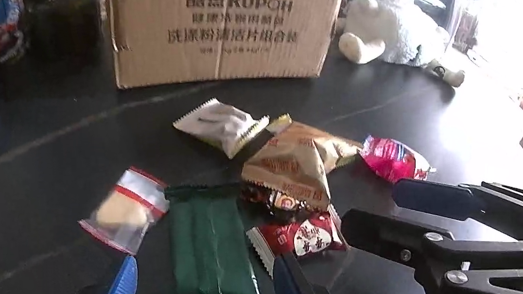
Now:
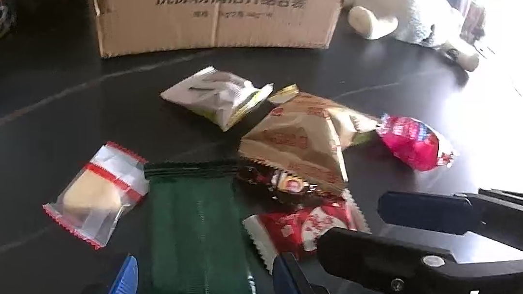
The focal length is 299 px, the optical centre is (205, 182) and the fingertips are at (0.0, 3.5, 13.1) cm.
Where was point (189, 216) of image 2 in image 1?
[203, 229]
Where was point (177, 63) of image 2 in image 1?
[186, 95]
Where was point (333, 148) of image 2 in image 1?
[319, 172]
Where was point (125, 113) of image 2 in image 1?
[143, 141]
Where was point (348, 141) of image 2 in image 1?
[332, 164]
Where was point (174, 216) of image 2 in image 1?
[191, 228]
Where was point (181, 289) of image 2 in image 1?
[198, 287]
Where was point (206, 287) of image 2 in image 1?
[219, 285]
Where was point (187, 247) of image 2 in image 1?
[202, 253]
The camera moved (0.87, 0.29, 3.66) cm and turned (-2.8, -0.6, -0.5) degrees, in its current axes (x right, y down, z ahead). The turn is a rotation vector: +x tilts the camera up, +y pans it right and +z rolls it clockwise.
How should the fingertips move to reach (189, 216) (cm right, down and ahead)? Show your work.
In image 1: (203, 229)
Lens distortion: small
Corrected for the turn = (203, 229) rotated by (2.8, 0.6, 0.5) degrees = (206, 214)
Shift in x = 206 − 189 = 17 px
Pixels from centre = 206 − 205 = 1 px
Depth = (focal length × move right − pixels from centre × move ahead) ÷ shift = (299 × 0.87 − 1 × 3.66) ÷ 17 = (260.13 − 3.66) ÷ 17 = 256.47 ÷ 17 = 15.1 cm
Right of the camera = (x − centre x) × depth ÷ focal length = (189 − 205) × 15.1 ÷ 299 = -0.8 cm
Down from the camera = (y − centre y) × depth ÷ focal length = (216 − 182) × 15.1 ÷ 299 = 1.7 cm
From the fingertips = (right, down, depth) − fingertips = (-0.8, 1.7, 15.1) − (0.0, 3.5, 13.1) = (-0.8, -1.8, 2.0) cm
Between the fingers? no
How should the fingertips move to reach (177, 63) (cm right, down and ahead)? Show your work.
In image 1: (186, 95)
Lens distortion: too large to triangulate
Estimated depth ≈ 24.4 cm
Right of the camera ≈ -2.4 cm
Down from the camera ≈ -10.3 cm
From the fingertips = (right, down, depth) − fingertips = (-2.4, -10.3, 24.4) − (0.0, 3.5, 13.1) = (-2.4, -13.8, 11.3) cm
Between the fingers? no
